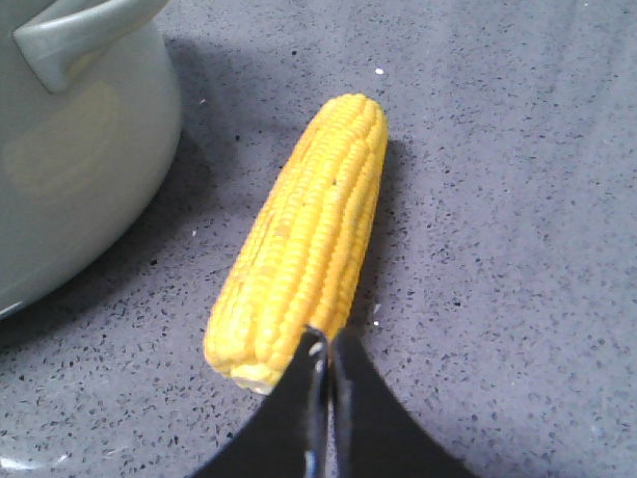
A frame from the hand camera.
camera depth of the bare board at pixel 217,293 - not in frame
the short bright yellow corn cob at pixel 308,239 range from camera - 19.7 cm
speckled grey stone countertop position in the image - 531,196
